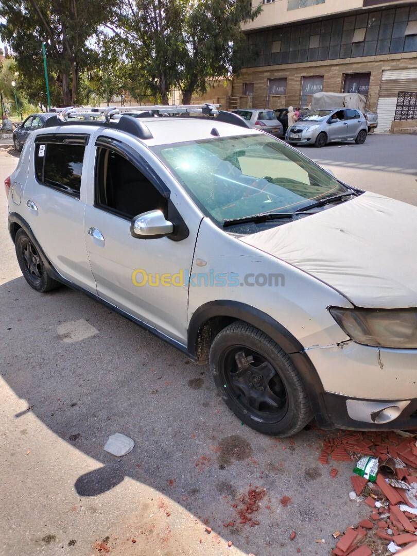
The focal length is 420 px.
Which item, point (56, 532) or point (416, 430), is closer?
point (56, 532)

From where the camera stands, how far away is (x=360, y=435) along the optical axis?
8.48 feet

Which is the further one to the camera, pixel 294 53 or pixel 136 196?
pixel 294 53

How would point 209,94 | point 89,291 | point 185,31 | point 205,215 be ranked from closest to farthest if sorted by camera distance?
1. point 205,215
2. point 89,291
3. point 185,31
4. point 209,94

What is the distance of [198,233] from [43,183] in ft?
7.12

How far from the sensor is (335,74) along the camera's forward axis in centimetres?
3275

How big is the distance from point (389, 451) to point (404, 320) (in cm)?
93

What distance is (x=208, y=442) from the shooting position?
2582 mm

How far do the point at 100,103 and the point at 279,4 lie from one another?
1657 cm

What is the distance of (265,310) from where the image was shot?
7.26 feet

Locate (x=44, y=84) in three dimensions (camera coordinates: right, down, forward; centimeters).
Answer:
(-1114, -1309, 2819)

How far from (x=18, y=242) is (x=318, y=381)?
3743 millimetres

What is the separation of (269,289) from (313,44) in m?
37.7

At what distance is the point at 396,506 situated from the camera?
2.11m

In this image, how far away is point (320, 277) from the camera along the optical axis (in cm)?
210

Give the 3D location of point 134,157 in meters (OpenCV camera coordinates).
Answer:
(-0.51, -0.83, 2.87)

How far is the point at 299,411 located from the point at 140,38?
29.7 meters

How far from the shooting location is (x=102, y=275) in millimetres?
3322

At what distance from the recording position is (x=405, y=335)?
79.6 inches

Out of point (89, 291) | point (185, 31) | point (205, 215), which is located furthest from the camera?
point (185, 31)

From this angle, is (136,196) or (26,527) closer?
(26,527)

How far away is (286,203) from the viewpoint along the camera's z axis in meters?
2.94

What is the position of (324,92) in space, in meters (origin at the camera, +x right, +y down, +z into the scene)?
(8.25, -13.15, 29.58)
